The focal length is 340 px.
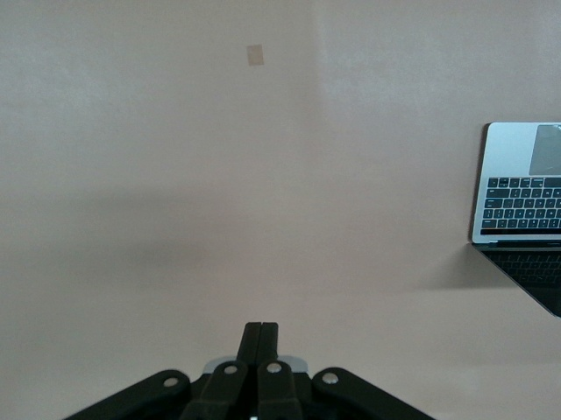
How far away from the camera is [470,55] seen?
53.1cm

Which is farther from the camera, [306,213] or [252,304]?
[252,304]

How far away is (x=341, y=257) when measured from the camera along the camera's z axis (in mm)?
610

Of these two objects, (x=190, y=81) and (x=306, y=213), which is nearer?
(x=190, y=81)

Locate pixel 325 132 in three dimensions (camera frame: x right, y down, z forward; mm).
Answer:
(69, -133, 555)

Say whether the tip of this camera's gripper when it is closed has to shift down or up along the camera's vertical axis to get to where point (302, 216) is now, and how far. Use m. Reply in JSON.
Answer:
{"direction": "up", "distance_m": 0.058}

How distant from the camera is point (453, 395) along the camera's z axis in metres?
0.69

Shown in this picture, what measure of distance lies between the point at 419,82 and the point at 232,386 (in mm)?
558

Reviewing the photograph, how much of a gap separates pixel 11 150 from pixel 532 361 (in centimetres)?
103.1

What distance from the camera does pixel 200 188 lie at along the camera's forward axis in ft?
1.88

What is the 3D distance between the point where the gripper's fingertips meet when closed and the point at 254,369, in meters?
0.04

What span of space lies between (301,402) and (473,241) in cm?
60.2

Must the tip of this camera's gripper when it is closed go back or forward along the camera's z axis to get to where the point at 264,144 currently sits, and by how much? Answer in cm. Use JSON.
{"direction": "forward", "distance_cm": 39.3}

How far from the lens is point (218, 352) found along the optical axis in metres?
0.65

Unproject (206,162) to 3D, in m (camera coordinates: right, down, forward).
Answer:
(-0.127, -0.085, 0.562)

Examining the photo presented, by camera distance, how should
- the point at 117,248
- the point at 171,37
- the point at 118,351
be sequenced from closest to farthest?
the point at 171,37
the point at 117,248
the point at 118,351

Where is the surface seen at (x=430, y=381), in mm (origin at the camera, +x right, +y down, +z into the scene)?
(298, 341, 681)

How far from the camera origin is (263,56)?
1.718ft

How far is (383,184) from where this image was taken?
579mm

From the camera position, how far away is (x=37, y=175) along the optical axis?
0.56m

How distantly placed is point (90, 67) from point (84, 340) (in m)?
0.49

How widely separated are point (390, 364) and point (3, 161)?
78.2 centimetres

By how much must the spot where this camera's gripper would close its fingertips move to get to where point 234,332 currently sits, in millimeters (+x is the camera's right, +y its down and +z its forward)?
(-82, 164, 477)

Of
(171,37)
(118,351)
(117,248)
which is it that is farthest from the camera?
(118,351)

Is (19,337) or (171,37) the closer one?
(171,37)

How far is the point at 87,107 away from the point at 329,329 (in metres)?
0.57

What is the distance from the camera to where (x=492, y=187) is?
58.0cm
